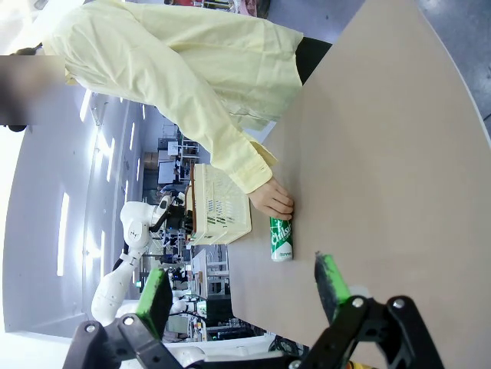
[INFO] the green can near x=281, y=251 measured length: 101 millimetres
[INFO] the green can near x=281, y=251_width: 52 millimetres
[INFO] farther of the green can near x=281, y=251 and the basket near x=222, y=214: the basket
